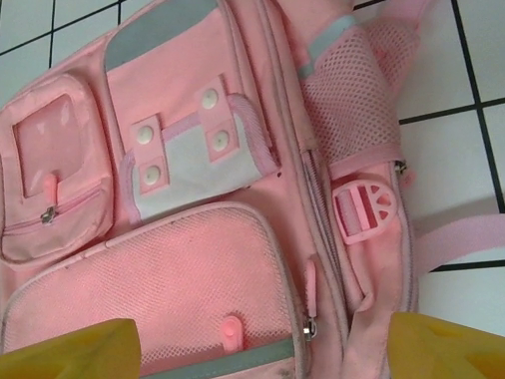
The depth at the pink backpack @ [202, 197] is 0.259 m.
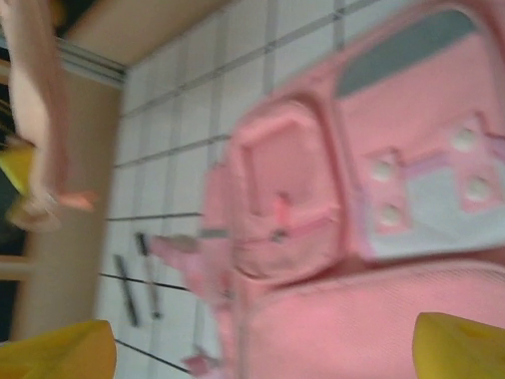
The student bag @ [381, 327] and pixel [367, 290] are 0.025 m apart.
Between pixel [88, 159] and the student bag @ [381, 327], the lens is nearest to the student bag @ [381, 327].
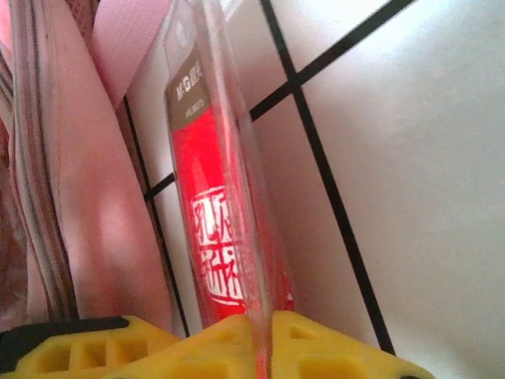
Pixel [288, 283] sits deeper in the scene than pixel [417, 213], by 0.027 m.
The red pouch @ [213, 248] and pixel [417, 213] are 0.062 m apart.
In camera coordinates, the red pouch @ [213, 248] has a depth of 0.124 m.
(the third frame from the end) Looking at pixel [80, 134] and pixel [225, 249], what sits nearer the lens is pixel [225, 249].
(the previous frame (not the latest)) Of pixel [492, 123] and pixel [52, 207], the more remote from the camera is pixel [52, 207].
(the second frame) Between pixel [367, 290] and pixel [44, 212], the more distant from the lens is pixel [44, 212].
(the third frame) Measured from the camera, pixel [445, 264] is 0.085 m away.
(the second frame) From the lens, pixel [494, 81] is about 0.235 m away.
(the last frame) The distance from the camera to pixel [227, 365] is 0.068 m.
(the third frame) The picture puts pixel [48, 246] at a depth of 0.146 m.
